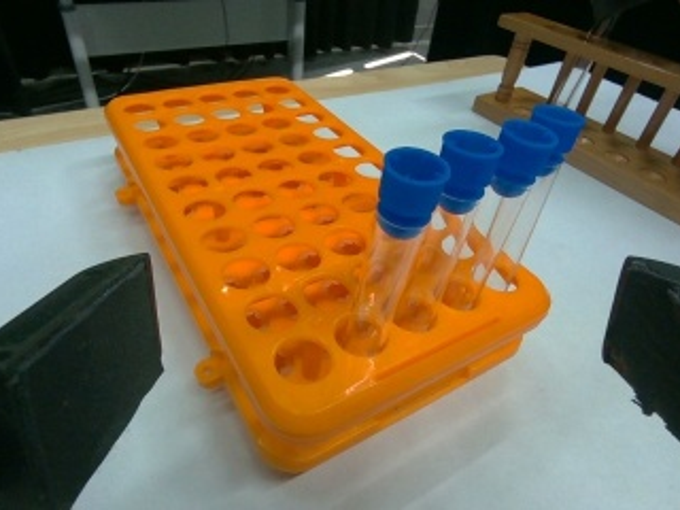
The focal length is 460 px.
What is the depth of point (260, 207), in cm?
21.0
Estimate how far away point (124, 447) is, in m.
0.171
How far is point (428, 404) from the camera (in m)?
0.186
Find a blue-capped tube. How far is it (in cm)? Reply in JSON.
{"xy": [528, 139], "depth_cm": 13.9}
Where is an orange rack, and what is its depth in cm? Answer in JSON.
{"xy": [251, 171], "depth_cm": 23.2}
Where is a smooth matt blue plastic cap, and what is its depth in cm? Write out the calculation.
Location: (417, 171)
Opposite edges: (404, 236), (420, 150)
Size in pixels = sqrt((420 - 404)^2 + (236 - 150)^2) = 87 px
True size ≈ 2.2 cm
Distance = focal length * true size / size in pixels = 460 * 2.2 / 87 = 11.6 cm
